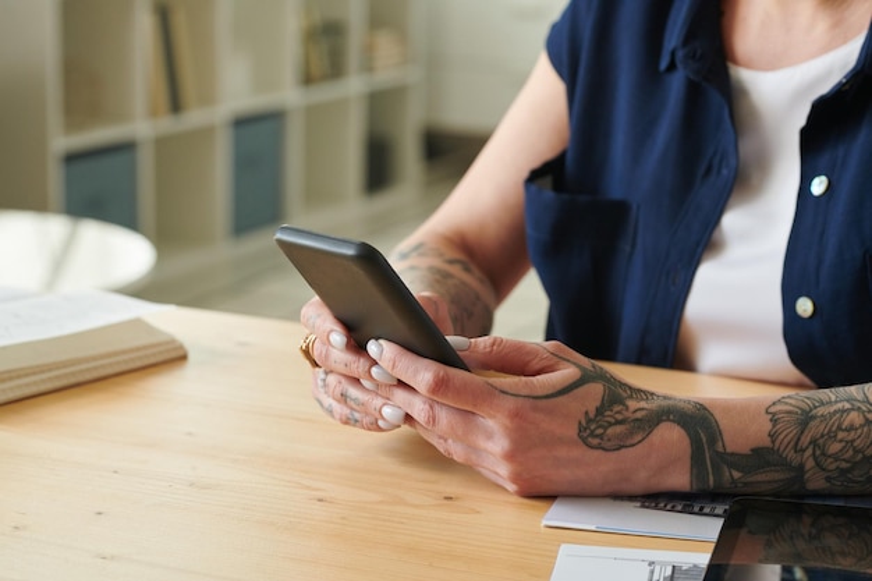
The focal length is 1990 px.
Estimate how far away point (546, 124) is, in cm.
151.1
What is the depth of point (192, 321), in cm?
143.6
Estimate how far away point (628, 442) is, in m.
1.13
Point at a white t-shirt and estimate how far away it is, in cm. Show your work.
Position in the image: (757, 227)
Endpoints: (723, 372), (793, 66)
Size in pixels = sqrt((793 - 723)**2 + (372 - 66)**2) = 314 px
True size ~ 22.1 cm
Depth = focal length * true size / size in pixels = 1990 * 22.1 / 314 = 140.1 cm
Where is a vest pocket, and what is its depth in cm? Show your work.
Position in the image: (581, 264)
Endpoints: (569, 194), (598, 357)
Size in pixels = sqrt((598 - 569)**2 + (357 - 194)**2) = 166 px
True size ~ 12.3 cm
Depth = focal length * true size / size in pixels = 1990 * 12.3 / 166 = 147.5 cm
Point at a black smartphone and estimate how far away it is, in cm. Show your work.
Position in the image: (364, 293)
Endpoints: (279, 227), (467, 368)
Size in pixels = sqrt((467 - 279)**2 + (368 - 227)**2) = 235 px
True size ~ 13.4 cm
Depth = focal length * true size / size in pixels = 1990 * 13.4 / 235 = 113.5 cm
